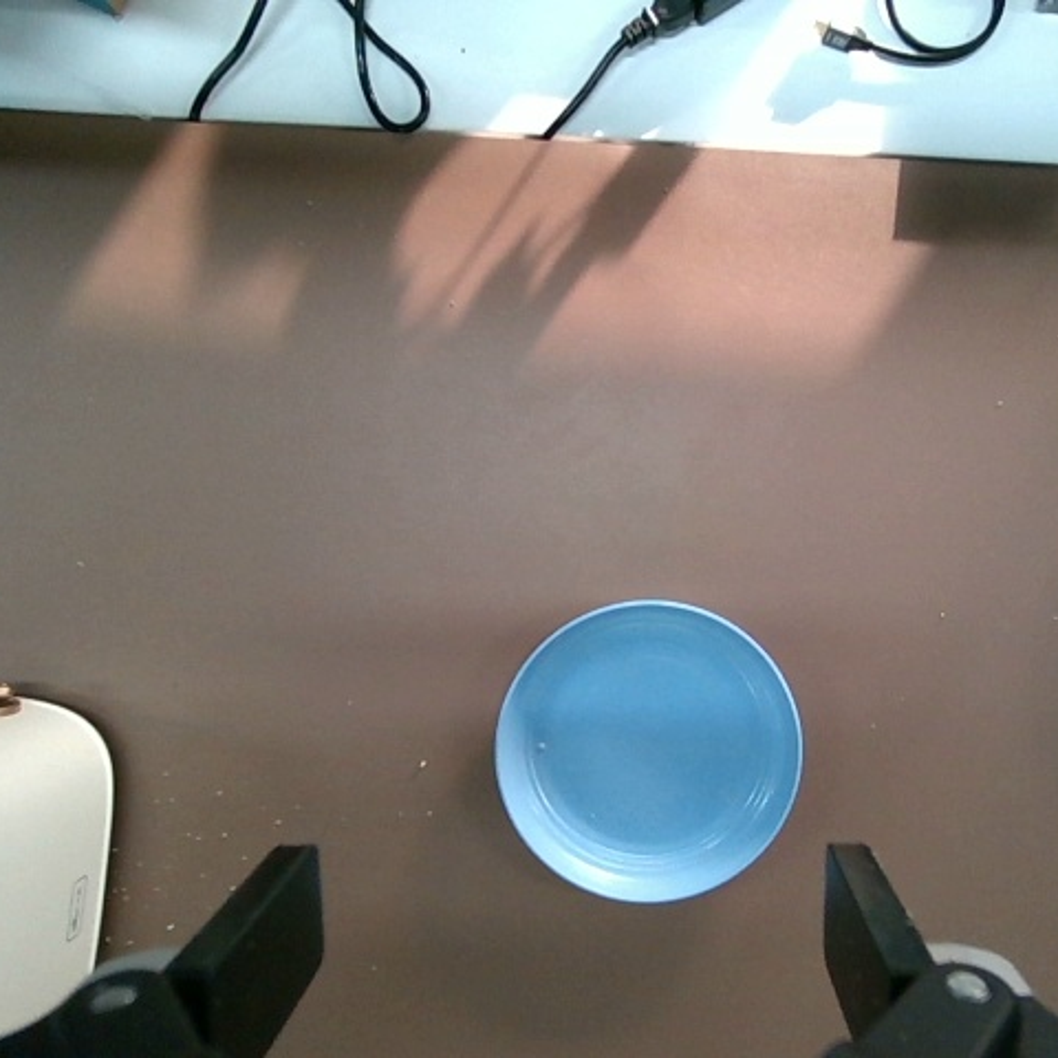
**What is the distance between the camera and the white toaster at pixel (14,770)? No need to be exact.**
about 46 cm

**The blue plate at pixel (651,721): how wide? No need to be exact.**
about 20 cm

**What distance separates the blue plate at pixel (651,721) from the camera? No need to be exact.**
about 57 cm

